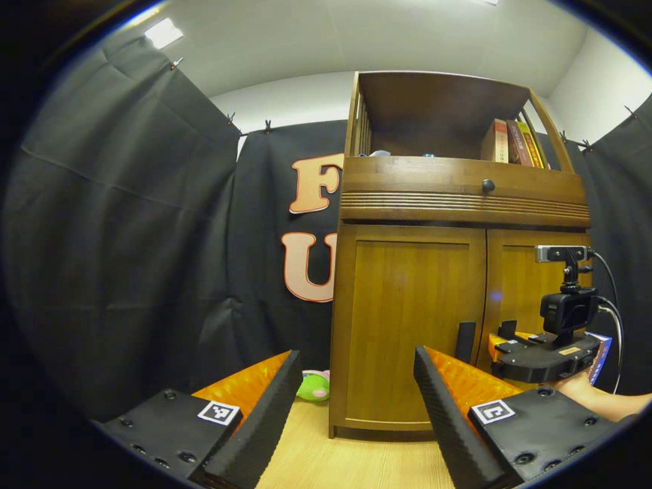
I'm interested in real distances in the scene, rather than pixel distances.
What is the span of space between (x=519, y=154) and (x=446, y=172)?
1.264ft

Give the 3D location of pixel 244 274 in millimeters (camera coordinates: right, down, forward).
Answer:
(-354, 143, 985)

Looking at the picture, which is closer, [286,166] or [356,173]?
[356,173]

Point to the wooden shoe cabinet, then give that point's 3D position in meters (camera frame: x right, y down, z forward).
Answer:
(402, 307), at (0.137, 0.132, 0.406)

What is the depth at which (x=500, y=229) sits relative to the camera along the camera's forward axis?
0.379 metres

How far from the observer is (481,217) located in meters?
0.384

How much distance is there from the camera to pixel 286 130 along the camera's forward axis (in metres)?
1.193

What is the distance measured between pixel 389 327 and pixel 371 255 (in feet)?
0.513

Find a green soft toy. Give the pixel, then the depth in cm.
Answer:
(313, 386), 59.8 cm

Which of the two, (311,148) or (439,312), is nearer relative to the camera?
(439,312)

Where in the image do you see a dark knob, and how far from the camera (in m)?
(488, 185), 0.376 m

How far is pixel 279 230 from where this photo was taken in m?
1.024

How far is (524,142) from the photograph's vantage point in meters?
0.506

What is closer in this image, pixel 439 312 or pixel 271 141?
pixel 439 312

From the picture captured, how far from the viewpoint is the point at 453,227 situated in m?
0.405

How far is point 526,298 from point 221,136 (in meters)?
1.372

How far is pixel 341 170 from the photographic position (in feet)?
3.320

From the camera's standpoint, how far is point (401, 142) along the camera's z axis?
2.765 feet

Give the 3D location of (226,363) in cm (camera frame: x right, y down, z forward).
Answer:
(-43.1, 55.4, 82.7)

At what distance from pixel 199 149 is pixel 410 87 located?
88.8 cm
